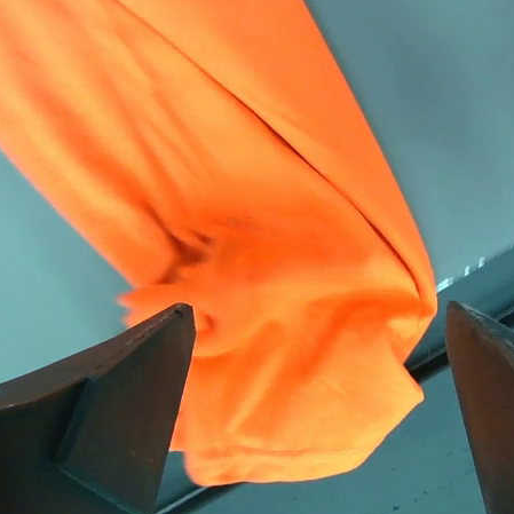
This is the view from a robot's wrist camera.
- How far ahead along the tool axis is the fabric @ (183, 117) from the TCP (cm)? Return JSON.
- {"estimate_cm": 11.3}
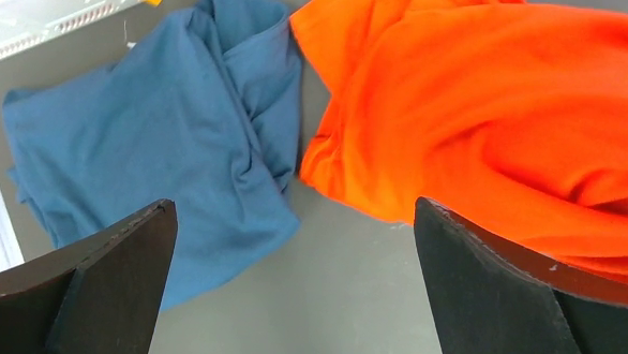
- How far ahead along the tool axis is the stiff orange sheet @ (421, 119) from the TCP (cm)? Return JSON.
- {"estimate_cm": 12.4}
